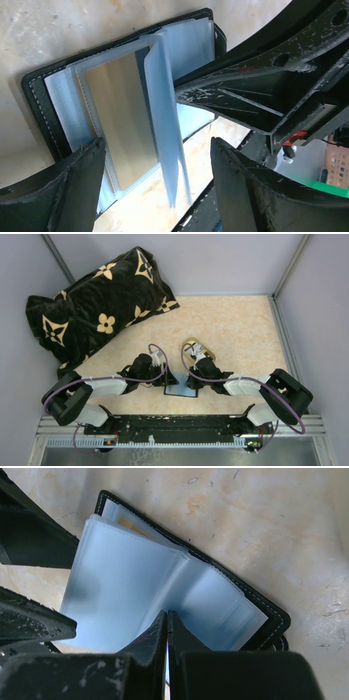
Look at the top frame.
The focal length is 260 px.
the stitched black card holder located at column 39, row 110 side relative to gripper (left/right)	left
